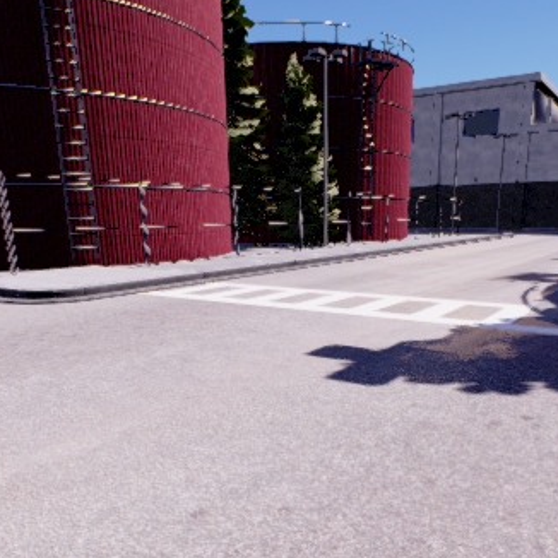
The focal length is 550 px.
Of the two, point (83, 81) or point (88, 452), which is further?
point (83, 81)

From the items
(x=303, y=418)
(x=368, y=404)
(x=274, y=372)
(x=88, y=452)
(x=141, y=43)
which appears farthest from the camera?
(x=141, y=43)

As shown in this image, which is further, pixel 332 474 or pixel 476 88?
pixel 476 88

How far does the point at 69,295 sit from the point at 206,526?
37.3ft

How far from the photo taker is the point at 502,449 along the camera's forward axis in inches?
173

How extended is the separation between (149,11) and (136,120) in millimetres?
3997

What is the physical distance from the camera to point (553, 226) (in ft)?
211

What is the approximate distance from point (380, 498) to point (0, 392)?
4.78 metres

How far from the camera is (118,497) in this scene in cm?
378

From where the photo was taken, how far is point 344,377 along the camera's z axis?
664 cm

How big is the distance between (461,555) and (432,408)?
2584mm

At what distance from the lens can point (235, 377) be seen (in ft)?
22.2

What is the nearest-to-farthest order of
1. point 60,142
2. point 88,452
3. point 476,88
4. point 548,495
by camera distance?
point 548,495
point 88,452
point 60,142
point 476,88

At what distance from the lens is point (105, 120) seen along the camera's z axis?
71.1ft

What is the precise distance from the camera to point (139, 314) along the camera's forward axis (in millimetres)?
11569

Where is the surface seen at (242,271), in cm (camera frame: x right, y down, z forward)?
(-121, -10, 1886)

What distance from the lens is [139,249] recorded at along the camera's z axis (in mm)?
22705

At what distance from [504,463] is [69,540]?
3.24m

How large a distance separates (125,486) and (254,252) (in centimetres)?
2545

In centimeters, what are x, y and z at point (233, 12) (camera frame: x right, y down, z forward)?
(-236, -1409, 3316)

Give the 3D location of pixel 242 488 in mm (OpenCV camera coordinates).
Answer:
(-272, 1555, 3845)

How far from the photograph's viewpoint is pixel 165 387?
6.39 metres

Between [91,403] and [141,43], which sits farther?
[141,43]
